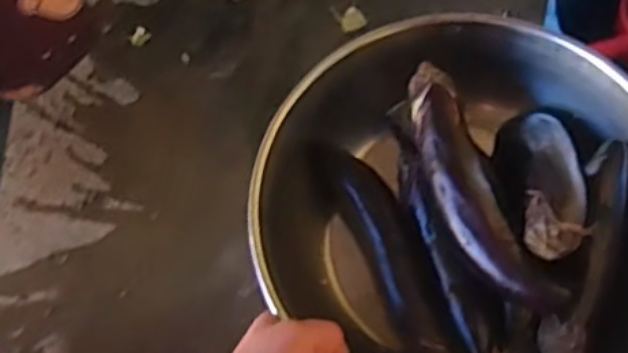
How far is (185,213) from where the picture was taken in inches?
63.84

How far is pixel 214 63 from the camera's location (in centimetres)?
172.8

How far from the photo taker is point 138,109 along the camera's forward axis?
5.599 ft

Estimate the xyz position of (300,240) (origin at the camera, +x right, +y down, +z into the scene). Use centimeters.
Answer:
(-1.0, 4.9, 63.1)

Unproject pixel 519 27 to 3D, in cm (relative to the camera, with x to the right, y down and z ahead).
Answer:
(16.3, -11.8, 60.7)

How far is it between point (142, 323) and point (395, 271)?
105.0cm

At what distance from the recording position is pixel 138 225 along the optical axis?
1.60m

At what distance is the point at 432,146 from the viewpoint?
58.2cm

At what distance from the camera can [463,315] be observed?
0.56 meters

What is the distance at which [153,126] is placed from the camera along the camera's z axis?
1692mm

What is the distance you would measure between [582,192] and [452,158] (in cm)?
9.5

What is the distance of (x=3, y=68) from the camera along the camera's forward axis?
1.23m

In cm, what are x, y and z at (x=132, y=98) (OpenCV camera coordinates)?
(-39.2, -17.2, 172.1)

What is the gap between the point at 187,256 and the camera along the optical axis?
1600 mm
